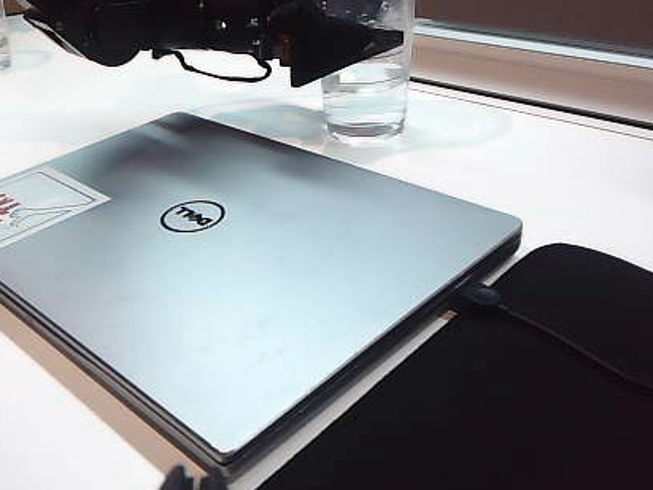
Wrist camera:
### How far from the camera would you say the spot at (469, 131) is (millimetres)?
580 millimeters.

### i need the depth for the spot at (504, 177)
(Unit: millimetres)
508 millimeters.

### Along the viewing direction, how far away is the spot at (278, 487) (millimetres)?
281 millimeters.

